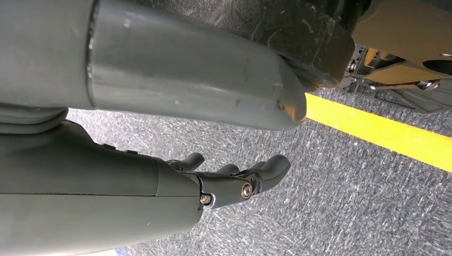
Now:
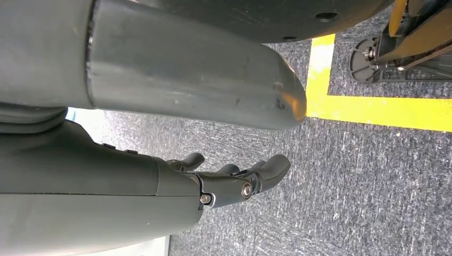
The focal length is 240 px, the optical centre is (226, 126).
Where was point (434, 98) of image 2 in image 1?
[393, 120]
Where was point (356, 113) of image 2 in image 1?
[327, 116]
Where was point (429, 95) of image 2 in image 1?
[390, 116]
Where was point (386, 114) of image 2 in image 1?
[351, 123]
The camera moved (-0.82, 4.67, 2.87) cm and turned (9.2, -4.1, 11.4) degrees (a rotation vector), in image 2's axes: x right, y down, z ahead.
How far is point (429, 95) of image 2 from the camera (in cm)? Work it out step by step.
Same point in image 1: (390, 116)
Lens distortion: small
Corrected for the turn = (390, 116) rotated by (-9.2, 4.1, -11.4) degrees = (414, 119)
Disparity in y = 119 − 95 = 24 px
Pixels from centre = 119 − 126 = -7 px
Depth = (focal length × move down − pixels from centre × move ahead) / disparity = (240 × 4.67 − (-7) × 2.87) / 24 = (1120.8 − (-20.09)) / 24 = 1140.89 / 24 = 47.5 cm
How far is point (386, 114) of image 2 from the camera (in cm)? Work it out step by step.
Same point in image 1: (351, 123)
Lens distortion: small
Corrected for the turn = (351, 123) rotated by (-9.2, 4.1, -11.4) degrees = (375, 135)
Disparity in y = 135 − 114 = 21 px
Pixels from centre = 135 − 126 = 9 px
Depth = (focal length × move down − pixels from centre × move ahead) / disparity = (240 × 4.67 − 9 × 2.87) / 21 = (1120.8 − 25.83) / 21 = 1094.97 / 21 = 52.1 cm
